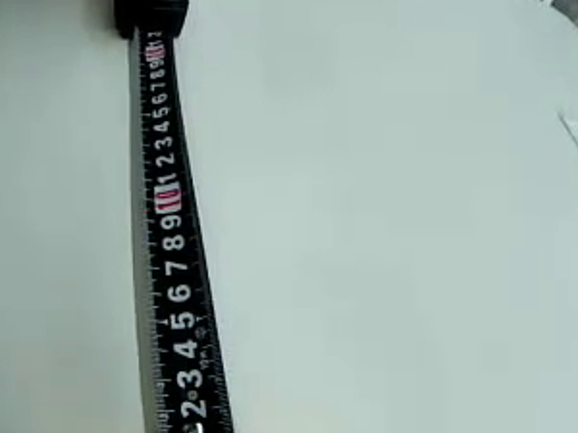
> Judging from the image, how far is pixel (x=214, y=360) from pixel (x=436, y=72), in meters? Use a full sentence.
Between pixel (x=214, y=360) and pixel (x=436, y=72), the distance is 0.270 meters.
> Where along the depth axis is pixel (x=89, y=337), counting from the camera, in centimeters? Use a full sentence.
The estimated depth of pixel (x=89, y=337) from the camera is 12.6 centimeters.
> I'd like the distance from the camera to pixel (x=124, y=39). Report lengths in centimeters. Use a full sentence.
Looking through the camera, pixel (x=124, y=39) is about 21.7 centimeters away.
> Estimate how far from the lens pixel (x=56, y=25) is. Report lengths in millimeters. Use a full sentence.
Relative to the camera, pixel (x=56, y=25) sits at a depth of 213 millimeters.
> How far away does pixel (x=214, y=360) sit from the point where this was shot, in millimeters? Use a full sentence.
The estimated depth of pixel (x=214, y=360) from the camera is 127 millimeters.
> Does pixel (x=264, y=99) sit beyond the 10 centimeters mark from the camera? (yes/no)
Yes
